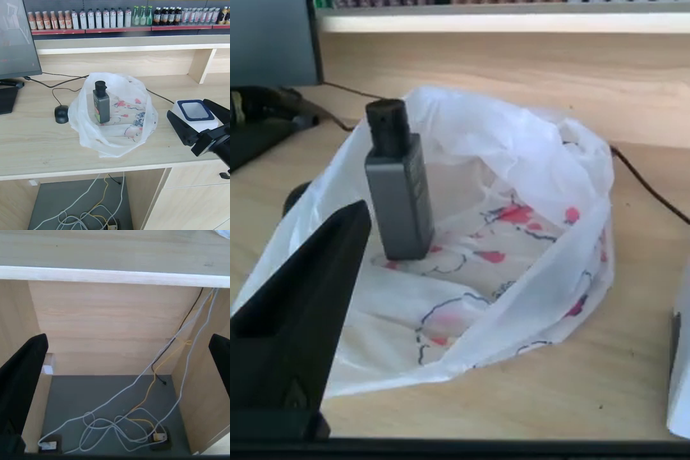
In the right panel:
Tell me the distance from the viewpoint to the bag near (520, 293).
Its depth is about 29.3 centimetres.

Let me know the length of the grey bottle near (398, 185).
It's about 13.7 centimetres long.

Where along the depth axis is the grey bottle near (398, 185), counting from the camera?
Roughly 33.9 centimetres from the viewpoint.

